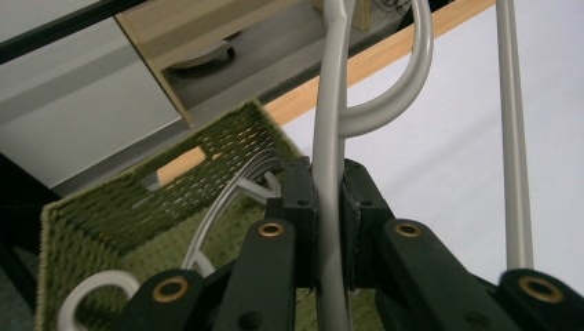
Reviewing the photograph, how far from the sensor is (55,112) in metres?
1.170

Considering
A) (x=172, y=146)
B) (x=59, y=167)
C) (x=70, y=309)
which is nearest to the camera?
(x=70, y=309)

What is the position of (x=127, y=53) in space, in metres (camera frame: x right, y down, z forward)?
(-0.667, -0.452, 1.198)

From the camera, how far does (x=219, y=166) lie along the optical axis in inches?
15.30

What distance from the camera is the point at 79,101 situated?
1194 millimetres

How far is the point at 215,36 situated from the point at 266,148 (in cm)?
115.9

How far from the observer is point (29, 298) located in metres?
0.995

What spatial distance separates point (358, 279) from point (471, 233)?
0.962ft

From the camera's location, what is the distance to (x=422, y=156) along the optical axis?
15.40 inches

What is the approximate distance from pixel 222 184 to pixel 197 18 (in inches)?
44.64

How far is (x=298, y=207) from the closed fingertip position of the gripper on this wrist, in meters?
0.036

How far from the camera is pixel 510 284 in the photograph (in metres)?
0.058

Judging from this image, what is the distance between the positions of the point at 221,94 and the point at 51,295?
150.2cm

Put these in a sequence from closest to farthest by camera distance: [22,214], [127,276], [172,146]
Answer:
[127,276] < [172,146] < [22,214]

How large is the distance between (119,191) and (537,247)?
0.447 m

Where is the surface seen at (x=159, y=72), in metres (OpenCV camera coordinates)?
(-0.589, -0.409, 1.313)

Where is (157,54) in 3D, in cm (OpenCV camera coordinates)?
(-58.1, -47.7, 128.1)

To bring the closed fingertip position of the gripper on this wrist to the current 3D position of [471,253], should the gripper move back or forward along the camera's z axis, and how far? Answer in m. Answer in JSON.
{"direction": "forward", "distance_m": 0.191}

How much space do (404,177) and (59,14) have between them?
126.3cm

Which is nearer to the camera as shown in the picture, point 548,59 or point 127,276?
point 127,276

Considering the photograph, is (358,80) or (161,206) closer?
(161,206)

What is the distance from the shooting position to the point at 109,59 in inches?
46.23

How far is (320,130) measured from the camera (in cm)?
9.8

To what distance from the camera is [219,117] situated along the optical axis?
346 millimetres

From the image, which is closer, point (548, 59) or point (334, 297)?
point (334, 297)

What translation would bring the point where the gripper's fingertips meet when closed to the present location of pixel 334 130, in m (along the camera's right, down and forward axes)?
(0.004, -0.019, -0.017)

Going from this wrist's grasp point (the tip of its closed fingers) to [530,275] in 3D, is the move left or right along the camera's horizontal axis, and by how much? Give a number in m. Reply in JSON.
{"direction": "right", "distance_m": 0.039}
